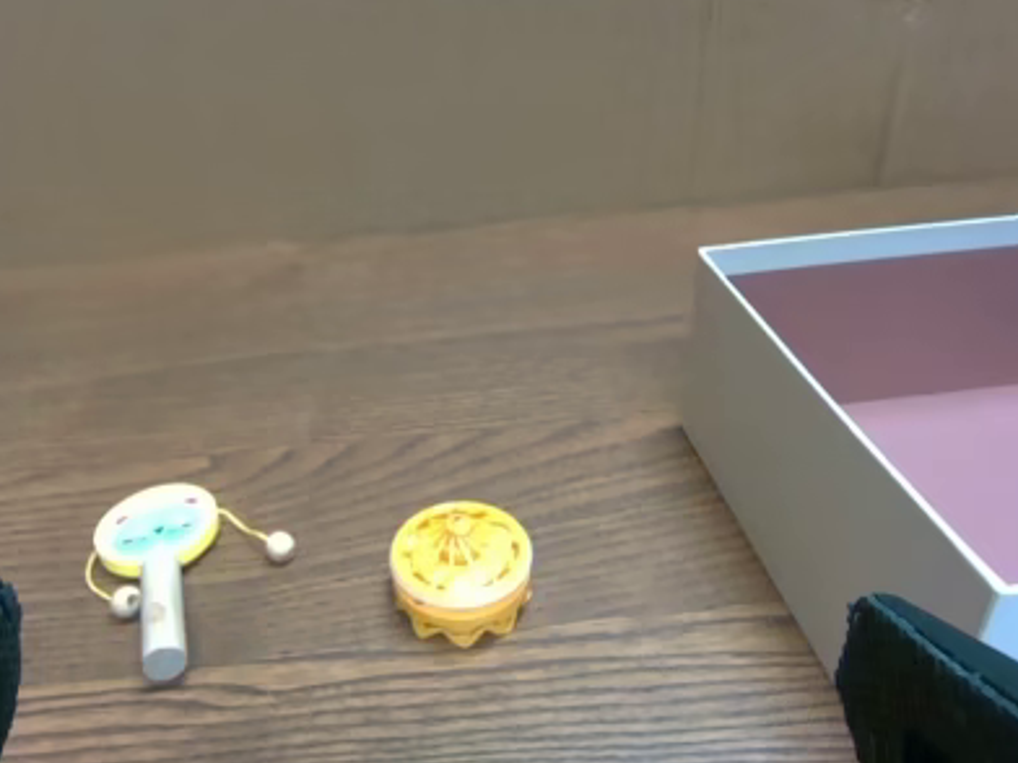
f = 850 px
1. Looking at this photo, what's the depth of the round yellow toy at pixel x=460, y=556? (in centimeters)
roughly 30.5 cm
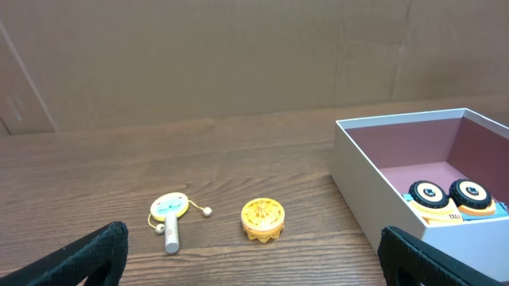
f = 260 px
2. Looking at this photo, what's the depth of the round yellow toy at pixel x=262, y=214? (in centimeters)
roughly 30.5 cm
